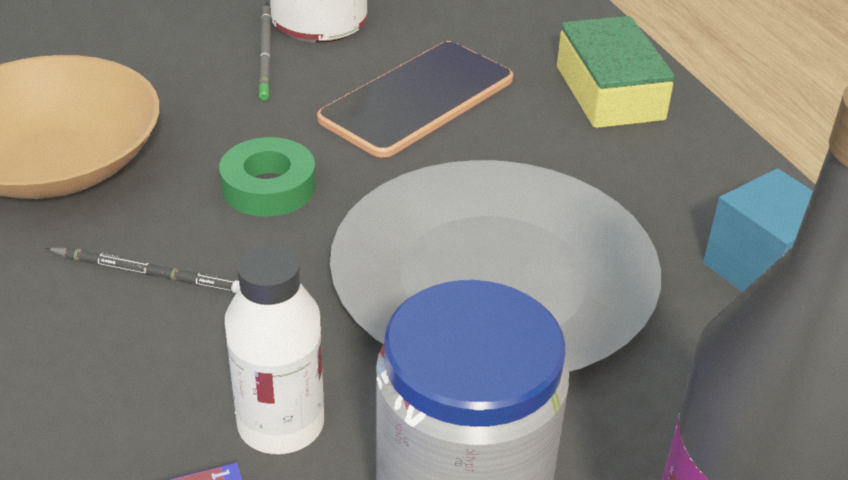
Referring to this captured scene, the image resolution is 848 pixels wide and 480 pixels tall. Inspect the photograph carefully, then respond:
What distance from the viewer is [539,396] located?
18.78 inches

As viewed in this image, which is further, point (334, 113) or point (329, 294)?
point (334, 113)

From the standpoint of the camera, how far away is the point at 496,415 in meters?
0.471

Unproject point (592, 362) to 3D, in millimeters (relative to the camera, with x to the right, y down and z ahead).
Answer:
(95, 69, 648)

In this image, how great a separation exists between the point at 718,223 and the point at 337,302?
0.797ft

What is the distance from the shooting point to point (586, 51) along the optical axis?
86.4 cm

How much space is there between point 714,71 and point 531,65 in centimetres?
169.4

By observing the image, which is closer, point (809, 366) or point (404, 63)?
point (809, 366)

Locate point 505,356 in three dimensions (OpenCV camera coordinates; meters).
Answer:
(0.035, 0.049, 0.488)

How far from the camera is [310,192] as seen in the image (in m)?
0.781

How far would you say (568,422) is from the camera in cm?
63.8

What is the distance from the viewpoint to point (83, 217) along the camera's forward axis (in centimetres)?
76.2

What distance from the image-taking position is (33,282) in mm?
712

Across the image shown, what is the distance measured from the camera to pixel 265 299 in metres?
0.554

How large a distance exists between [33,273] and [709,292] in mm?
424

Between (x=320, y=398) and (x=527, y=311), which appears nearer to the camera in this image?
(x=527, y=311)

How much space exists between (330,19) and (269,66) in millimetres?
65

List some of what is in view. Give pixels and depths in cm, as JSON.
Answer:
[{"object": "bowl", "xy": [69, 123], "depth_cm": 83.6}, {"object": "pen", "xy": [148, 269], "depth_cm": 71.5}]
